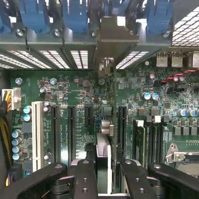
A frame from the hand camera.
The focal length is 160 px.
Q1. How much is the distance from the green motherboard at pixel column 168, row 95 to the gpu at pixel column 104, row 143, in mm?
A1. 117 mm.

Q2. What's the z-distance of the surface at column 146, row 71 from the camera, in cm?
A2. 20.3 cm.

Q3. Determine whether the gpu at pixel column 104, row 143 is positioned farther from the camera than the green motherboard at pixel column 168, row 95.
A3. No.

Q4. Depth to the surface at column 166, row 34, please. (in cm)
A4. 9.2 cm.

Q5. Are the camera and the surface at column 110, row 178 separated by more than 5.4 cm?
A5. Yes.

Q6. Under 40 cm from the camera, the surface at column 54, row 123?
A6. Yes.

